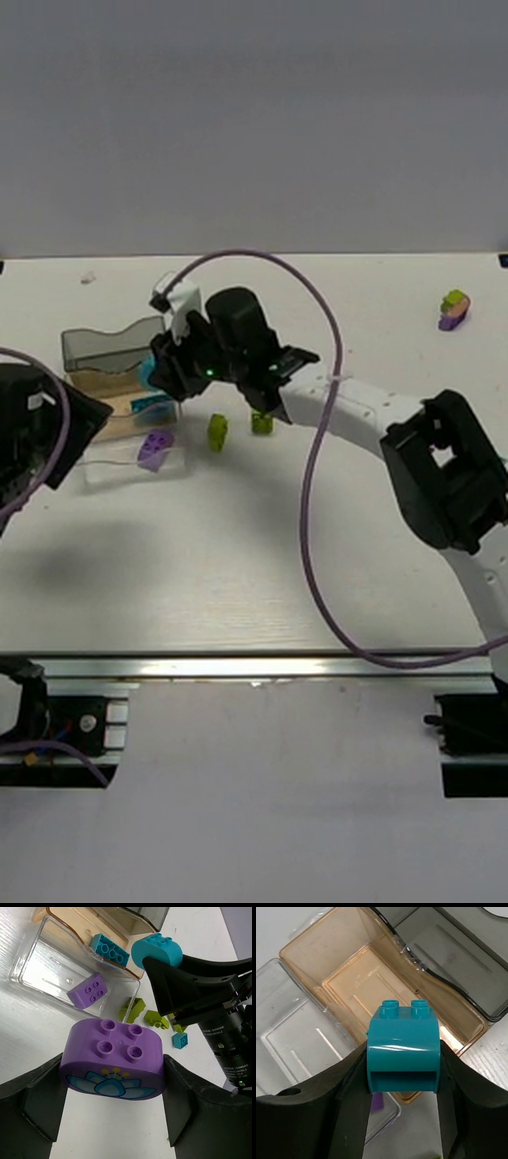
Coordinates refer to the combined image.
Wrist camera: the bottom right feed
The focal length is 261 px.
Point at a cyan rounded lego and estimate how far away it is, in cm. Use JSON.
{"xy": [403, 1046], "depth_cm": 11.9}
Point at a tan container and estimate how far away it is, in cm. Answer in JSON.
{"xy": [357, 966], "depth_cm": 27.3}
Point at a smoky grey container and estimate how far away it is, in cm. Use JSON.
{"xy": [483, 953], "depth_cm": 26.4}
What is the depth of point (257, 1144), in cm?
4.3
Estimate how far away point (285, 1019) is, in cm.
26.4
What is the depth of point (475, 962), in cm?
26.2
